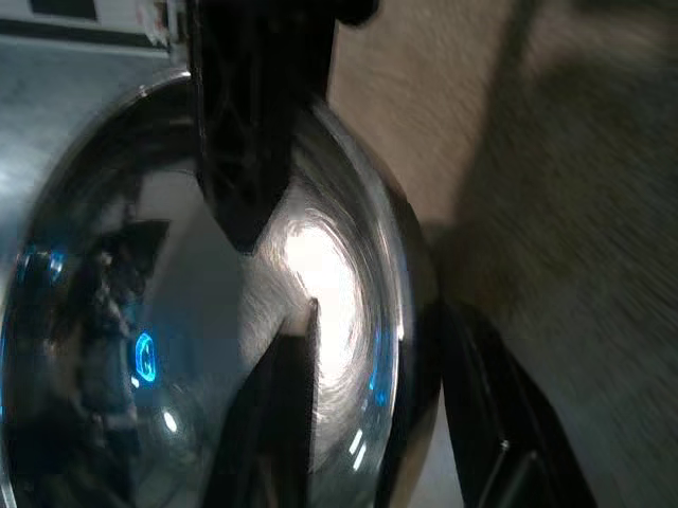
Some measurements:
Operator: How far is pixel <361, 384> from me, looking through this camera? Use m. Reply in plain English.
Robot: From the lens, pixel <361, 384> is about 0.123 m away.
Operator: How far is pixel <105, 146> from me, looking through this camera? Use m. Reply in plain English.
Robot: From the lens, pixel <105, 146> is about 0.153 m away.
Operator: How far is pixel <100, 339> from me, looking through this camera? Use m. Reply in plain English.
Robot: From the lens, pixel <100, 339> is about 0.190 m away.
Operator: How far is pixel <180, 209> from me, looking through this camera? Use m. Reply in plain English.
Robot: From the lens, pixel <180, 209> is about 0.165 m away.
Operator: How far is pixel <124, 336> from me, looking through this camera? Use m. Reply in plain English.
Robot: From the lens, pixel <124, 336> is about 0.189 m away.
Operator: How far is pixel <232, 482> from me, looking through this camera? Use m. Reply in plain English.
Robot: From the lens, pixel <232, 482> is about 0.064 m away.
